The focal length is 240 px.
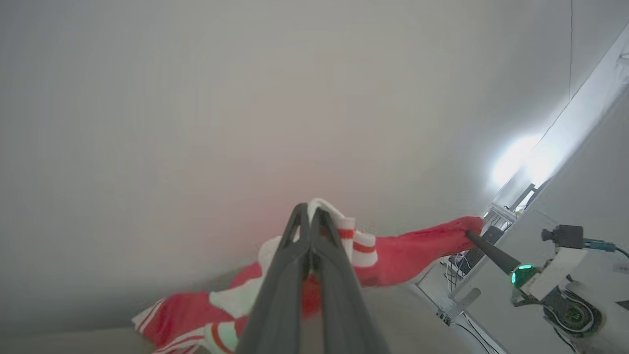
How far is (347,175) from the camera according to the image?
0.396 m

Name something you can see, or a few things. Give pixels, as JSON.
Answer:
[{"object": "white panel", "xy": [495, 286]}, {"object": "garment", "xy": [418, 246]}]
